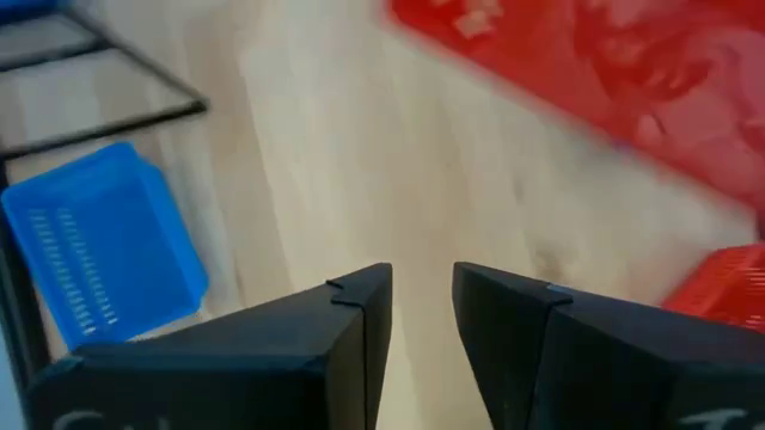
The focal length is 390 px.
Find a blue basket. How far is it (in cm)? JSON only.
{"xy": [93, 216], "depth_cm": 36.9}
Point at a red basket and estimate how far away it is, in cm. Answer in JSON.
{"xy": [718, 296], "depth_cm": 35.7}
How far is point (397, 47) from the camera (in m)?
0.39
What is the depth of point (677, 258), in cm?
39.0
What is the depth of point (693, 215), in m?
0.39
